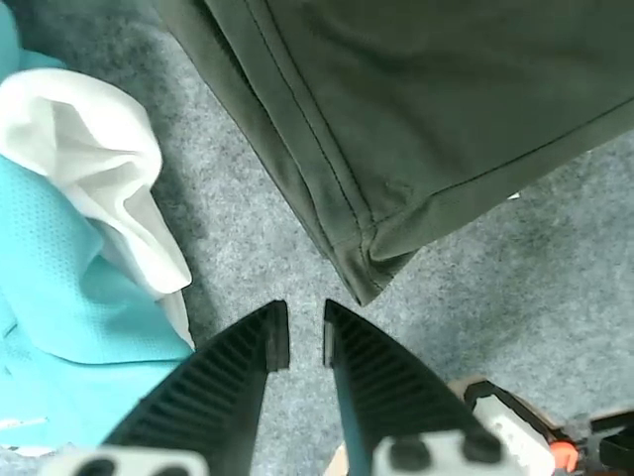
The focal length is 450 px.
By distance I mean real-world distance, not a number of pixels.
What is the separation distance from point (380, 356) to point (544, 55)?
138mm

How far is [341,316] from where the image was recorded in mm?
124

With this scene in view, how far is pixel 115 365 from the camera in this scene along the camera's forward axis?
15.6 centimetres

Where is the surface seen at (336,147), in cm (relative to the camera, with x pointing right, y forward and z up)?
(0.9, 18.4, 3.8)

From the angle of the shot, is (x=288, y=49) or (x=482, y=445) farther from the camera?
(x=288, y=49)

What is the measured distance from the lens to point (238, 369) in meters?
0.101

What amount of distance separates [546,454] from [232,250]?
0.203 metres

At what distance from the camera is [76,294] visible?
132 millimetres

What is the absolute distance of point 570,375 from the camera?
24.1 centimetres

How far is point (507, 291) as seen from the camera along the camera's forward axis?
8.53 inches

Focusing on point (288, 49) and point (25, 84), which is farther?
point (288, 49)

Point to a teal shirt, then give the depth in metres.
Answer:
[50,297], 0.129 metres

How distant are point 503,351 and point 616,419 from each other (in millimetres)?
93

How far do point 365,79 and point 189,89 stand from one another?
0.068 metres

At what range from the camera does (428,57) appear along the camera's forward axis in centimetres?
17.1

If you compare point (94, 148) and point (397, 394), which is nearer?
point (397, 394)

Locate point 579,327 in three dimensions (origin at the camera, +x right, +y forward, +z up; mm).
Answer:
(134, 228, -45)

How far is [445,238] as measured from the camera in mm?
204
